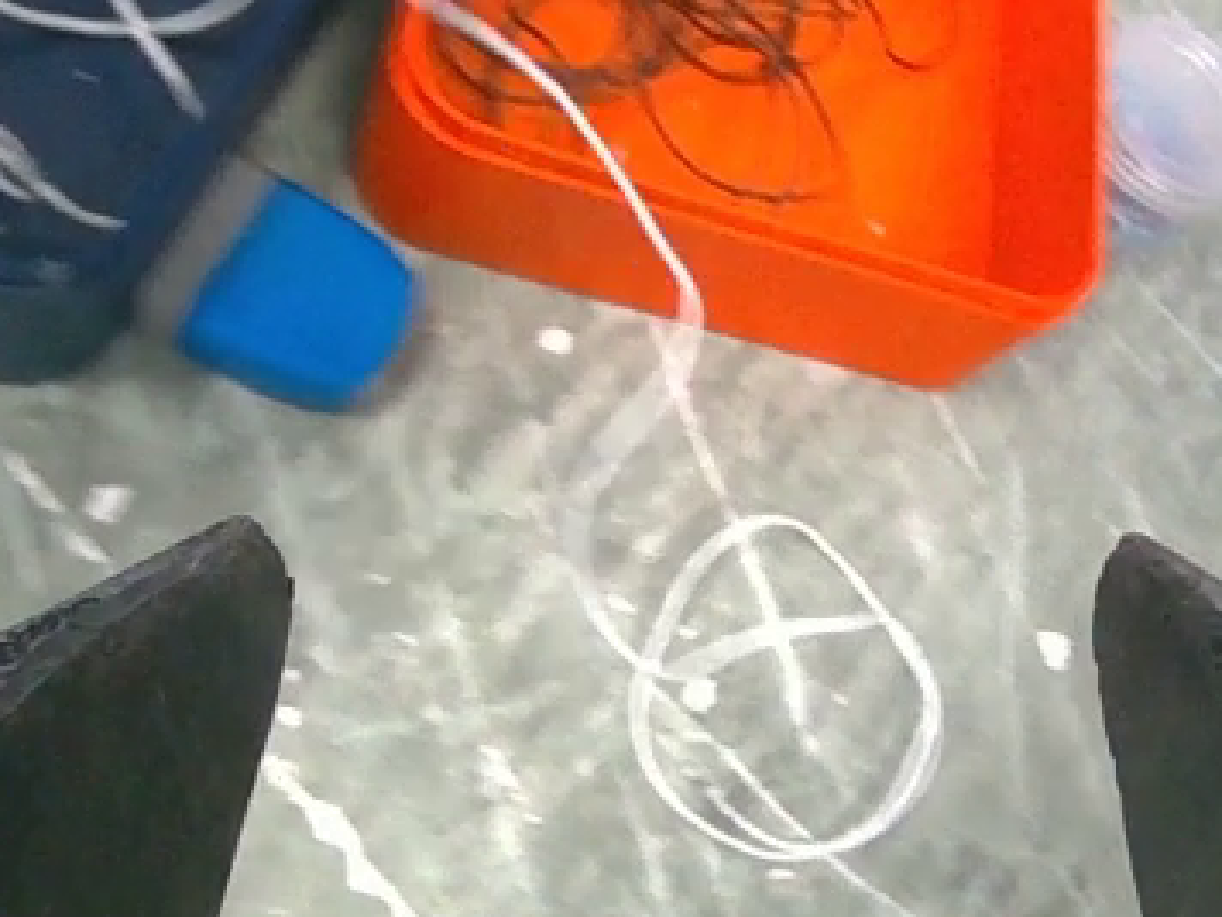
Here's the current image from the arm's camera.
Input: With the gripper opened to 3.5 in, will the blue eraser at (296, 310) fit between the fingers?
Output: Yes
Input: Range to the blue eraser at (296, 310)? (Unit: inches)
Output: 12.9
